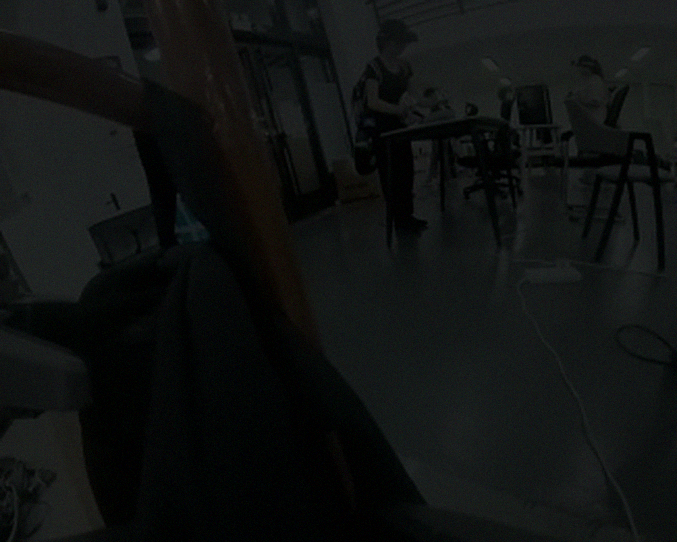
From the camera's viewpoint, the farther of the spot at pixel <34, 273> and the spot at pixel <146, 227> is the spot at pixel <146, 227>.
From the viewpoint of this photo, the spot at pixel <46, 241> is 1.5 m away.
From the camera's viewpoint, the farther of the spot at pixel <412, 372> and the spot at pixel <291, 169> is the spot at pixel <291, 169>.
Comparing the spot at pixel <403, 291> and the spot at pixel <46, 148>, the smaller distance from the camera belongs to the spot at pixel <403, 291>.
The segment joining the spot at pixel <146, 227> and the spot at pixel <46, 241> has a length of 0.9 m.
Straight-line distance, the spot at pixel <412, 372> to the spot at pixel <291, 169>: 3.8 m.
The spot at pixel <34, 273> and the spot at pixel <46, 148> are 1.0 m apart.
